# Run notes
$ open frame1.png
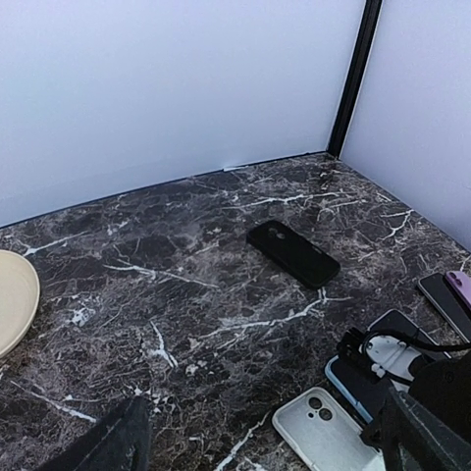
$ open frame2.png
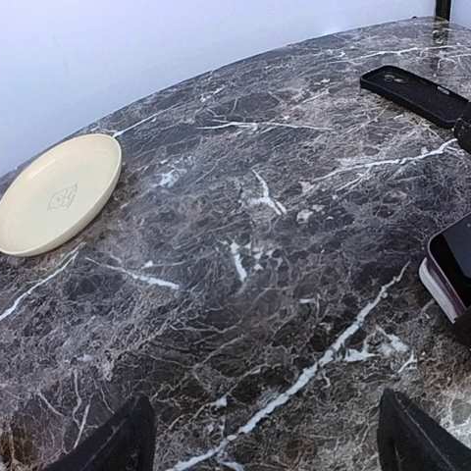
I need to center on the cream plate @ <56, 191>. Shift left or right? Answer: left
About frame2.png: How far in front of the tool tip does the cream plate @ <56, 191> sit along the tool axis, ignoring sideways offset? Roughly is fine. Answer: 31cm
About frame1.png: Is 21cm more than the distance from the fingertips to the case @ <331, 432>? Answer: nope
